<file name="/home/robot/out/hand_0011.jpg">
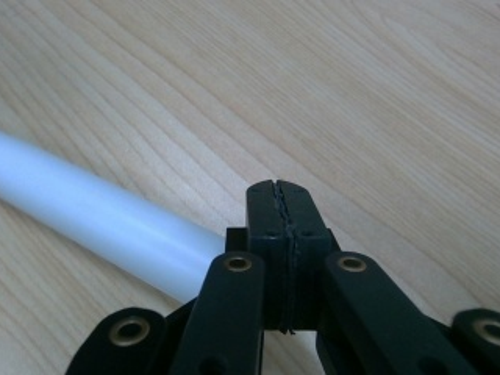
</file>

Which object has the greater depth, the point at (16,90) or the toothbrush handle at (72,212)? The point at (16,90).
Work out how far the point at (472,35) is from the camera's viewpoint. 17.4 cm.
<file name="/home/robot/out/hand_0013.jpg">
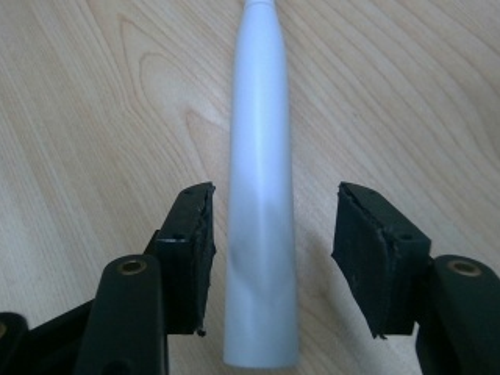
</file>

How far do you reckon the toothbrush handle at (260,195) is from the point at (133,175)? 6.1 cm.
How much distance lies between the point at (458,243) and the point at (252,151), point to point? 8.8 cm.
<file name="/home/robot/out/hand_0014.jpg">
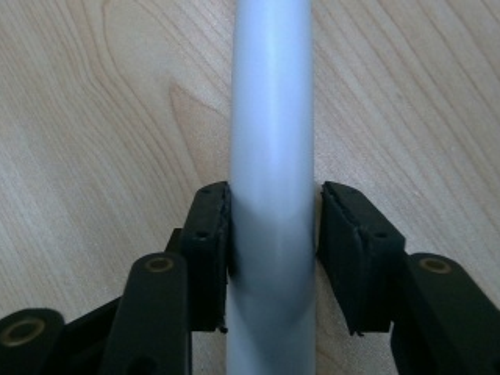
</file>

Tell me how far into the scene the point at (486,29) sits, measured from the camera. 11.2 cm.
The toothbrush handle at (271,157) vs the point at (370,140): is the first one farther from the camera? No.
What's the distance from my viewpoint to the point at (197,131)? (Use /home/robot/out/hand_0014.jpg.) 11.5 cm.
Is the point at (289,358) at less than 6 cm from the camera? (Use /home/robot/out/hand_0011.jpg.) No.
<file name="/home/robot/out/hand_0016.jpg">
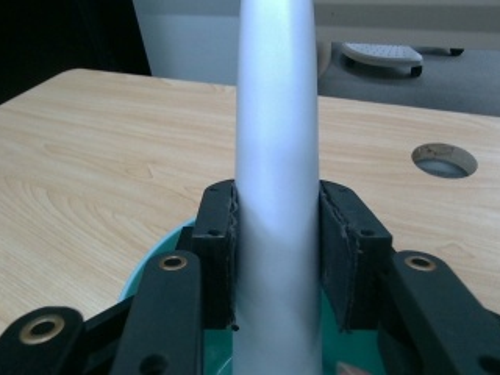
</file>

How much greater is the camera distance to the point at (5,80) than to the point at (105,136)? 70.9 cm.
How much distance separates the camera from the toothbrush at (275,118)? 9.1 cm.
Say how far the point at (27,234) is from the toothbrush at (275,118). 26.2 cm.
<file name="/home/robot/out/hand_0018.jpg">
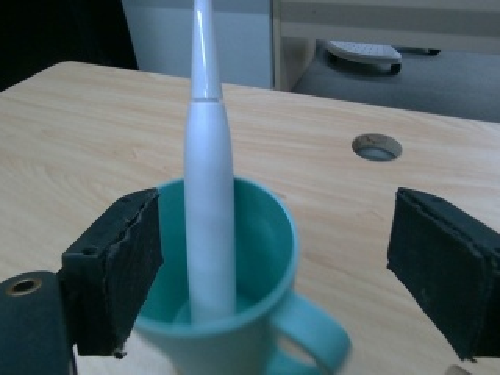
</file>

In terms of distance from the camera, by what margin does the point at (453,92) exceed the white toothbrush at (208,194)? 140.3 cm.
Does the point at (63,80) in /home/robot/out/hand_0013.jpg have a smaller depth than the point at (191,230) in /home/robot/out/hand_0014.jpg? No.
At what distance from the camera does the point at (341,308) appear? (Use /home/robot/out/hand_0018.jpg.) 22.6 cm.
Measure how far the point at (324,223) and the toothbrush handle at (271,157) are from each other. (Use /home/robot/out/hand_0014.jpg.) 2.3 cm.
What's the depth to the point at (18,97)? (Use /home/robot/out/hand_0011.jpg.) 17.0 cm.
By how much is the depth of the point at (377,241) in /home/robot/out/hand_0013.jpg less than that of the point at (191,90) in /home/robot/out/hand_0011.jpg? 9.1 cm.
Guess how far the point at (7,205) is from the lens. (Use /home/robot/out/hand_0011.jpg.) 14.2 cm.
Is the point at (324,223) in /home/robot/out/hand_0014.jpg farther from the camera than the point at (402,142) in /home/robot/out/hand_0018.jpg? No.
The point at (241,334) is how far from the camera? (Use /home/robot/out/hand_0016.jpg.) 8.9 cm.
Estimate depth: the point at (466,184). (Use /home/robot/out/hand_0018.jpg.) 30.4 cm.
